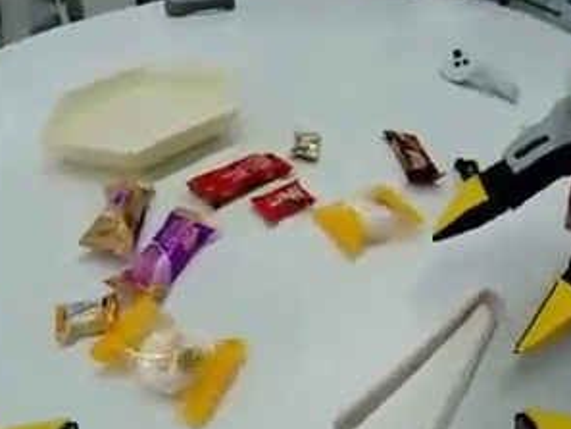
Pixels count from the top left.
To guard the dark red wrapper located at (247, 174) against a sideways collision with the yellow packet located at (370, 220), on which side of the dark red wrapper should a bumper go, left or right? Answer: right
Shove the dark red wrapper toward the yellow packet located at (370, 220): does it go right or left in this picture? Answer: right
